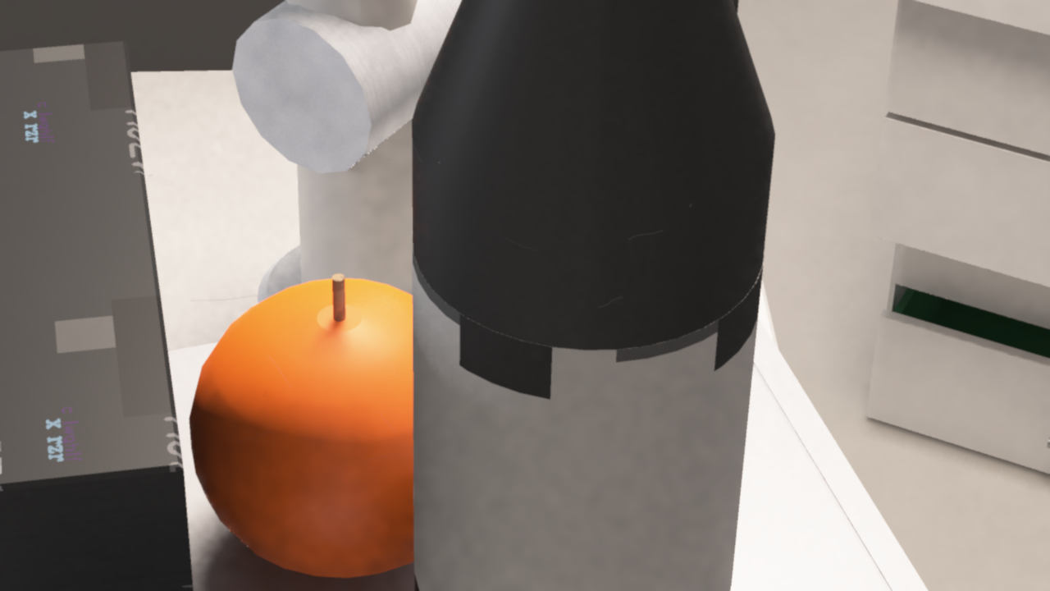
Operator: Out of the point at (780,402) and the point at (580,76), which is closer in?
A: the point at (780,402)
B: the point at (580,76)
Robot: B
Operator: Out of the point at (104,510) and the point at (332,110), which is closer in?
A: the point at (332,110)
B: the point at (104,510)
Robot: B
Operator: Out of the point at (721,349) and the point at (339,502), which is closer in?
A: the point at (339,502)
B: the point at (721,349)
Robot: B
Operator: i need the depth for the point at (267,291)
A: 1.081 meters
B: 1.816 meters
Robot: A
